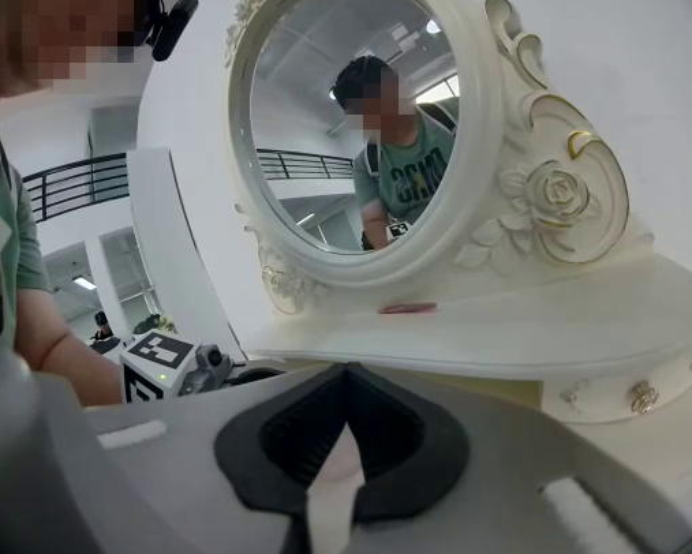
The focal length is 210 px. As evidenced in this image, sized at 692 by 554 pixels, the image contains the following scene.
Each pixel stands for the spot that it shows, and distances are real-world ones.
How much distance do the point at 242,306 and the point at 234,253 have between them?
237 mm

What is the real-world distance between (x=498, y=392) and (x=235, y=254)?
2.338 feet

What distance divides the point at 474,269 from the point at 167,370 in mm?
340

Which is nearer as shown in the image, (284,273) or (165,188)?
(284,273)

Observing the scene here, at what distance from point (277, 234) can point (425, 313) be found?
1.069 ft

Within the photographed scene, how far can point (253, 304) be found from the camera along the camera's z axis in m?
0.671

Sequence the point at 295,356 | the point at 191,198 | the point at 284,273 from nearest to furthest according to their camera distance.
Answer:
the point at 295,356 < the point at 284,273 < the point at 191,198

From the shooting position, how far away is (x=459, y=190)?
199 mm

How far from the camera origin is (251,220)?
45.5cm

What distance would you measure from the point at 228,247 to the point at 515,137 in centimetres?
75.8

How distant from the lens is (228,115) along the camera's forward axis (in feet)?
1.234

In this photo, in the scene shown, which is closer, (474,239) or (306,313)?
(474,239)

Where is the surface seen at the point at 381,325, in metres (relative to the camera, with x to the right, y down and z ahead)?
(0.053, 0.072, 0.303)

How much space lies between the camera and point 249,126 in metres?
0.411

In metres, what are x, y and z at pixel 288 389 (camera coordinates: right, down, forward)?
(-0.024, 0.047, 0.080)

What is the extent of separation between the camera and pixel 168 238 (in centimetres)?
86.1

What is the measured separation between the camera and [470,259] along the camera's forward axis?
23.0cm

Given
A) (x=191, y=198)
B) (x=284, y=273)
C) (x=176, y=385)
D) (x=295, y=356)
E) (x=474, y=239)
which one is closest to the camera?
(x=176, y=385)

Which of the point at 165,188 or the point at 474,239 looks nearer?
the point at 474,239

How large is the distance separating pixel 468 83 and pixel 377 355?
32.1 centimetres

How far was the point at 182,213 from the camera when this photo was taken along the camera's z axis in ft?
3.039

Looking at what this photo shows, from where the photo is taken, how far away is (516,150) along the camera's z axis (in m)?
0.153

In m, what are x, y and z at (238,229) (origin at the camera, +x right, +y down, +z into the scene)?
(-0.313, -0.134, 0.550)
